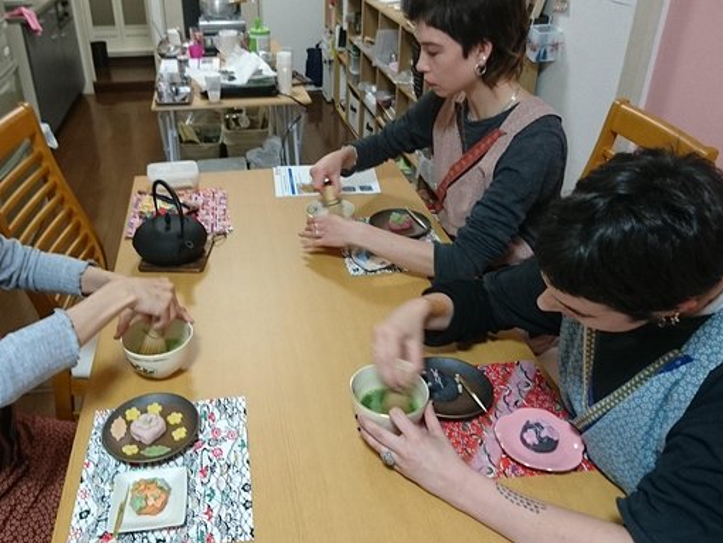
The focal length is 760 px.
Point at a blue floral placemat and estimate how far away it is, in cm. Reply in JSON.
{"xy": [203, 492], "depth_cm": 108.9}
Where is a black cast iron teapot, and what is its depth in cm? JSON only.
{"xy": [169, 233], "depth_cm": 153.6}
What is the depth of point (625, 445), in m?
1.05
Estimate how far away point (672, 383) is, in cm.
99.8
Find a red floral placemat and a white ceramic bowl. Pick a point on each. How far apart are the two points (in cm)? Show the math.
Red floral placemat: at (505, 401), depth: about 122.9 cm
White ceramic bowl: at (376, 383), depth: about 122.3 cm
Gap across the image: about 21.1 cm
Depth gap = 122.9 - 122.3 = 0.6 cm
Distance = sqrt(gap across the image^2 + depth gap^2) = sqrt(21.1^2 + 0.6^2) = 21.1 cm
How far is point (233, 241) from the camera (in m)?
1.69
